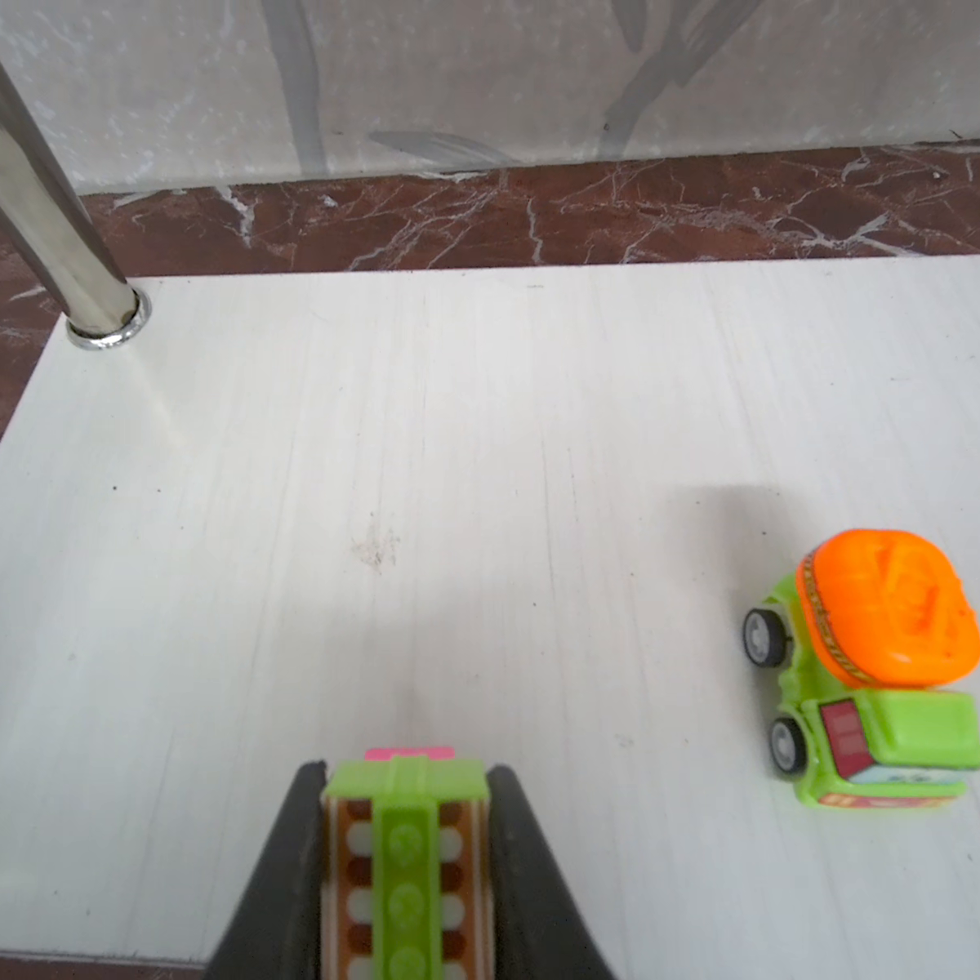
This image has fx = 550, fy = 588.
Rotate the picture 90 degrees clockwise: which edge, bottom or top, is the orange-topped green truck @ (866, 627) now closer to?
bottom
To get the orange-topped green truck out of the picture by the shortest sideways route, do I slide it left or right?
right
